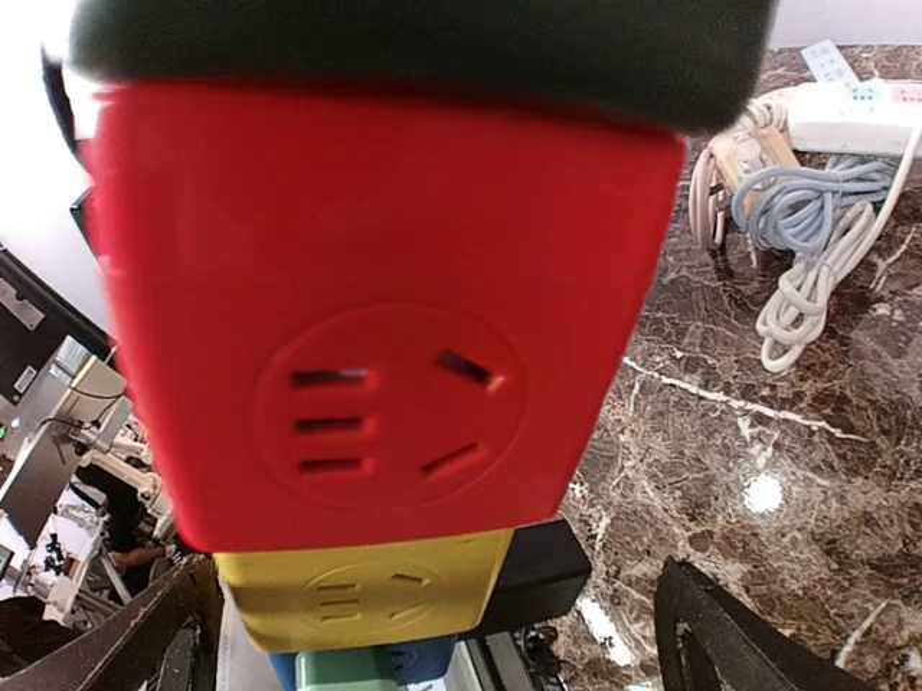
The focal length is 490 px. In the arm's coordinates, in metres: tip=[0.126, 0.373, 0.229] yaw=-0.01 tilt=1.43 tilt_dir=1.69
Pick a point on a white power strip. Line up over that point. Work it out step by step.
White power strip: at (833, 115)
Spot straight below the gripper: (449, 597)
Error right in the image ~ 0.259 m
Error up in the image ~ 0.260 m
Image right, in the arm's axes = (cos(yaw), sin(yaw)) = (cos(-0.01), sin(-0.01)) = (1.000, -0.010)
Image up, in the arm's axes = (-sin(yaw), cos(yaw)) = (0.010, 1.000)
Move = error right * image right + error up * image up = 0.259 * (1.000, -0.010) + 0.260 * (0.010, 1.000) = (0.262, 0.257) m
New position = tip + move = (0.126, 0.373) + (0.262, 0.257) = (0.388, 0.630) m
Length of the move = sqrt(0.262**2 + 0.257**2) = 0.367 m
Lined up before moving (within 0.02 m)? 0.367 >= 0.02, so no
